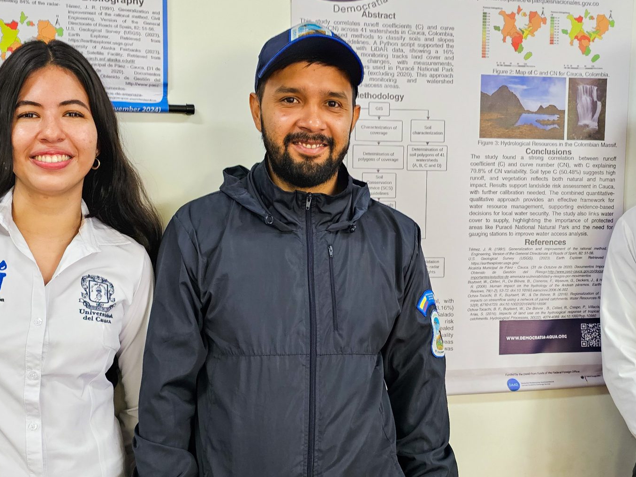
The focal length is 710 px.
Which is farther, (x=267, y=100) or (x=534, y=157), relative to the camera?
(x=534, y=157)

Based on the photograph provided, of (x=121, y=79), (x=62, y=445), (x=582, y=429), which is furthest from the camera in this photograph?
(x=582, y=429)

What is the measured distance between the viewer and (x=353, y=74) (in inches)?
57.5

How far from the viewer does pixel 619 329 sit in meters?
1.71

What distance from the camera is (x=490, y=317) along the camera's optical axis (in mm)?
1851

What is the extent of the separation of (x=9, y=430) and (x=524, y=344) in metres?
1.26

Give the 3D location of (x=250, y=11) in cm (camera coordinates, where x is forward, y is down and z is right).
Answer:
(171, -53, -16)

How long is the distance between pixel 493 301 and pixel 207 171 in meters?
0.81

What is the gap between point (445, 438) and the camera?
1501 millimetres

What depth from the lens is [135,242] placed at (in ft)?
4.92

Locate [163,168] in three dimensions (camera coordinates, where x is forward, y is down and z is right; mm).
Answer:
(1689, -162, -362)

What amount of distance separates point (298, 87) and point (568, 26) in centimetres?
88

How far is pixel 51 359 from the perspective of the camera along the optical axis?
1296mm

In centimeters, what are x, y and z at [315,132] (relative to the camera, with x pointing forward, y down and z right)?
(137, -20, 0)

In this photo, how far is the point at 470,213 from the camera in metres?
1.83

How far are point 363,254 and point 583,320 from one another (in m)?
0.83

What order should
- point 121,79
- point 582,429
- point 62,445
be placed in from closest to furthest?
point 62,445
point 121,79
point 582,429

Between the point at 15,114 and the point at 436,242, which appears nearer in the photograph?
the point at 15,114

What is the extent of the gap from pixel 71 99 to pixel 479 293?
1085mm

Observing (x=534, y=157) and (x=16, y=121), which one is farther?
(x=534, y=157)

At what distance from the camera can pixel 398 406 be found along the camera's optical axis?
1.51 metres

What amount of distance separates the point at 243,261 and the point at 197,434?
350 mm

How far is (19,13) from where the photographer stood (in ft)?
5.23
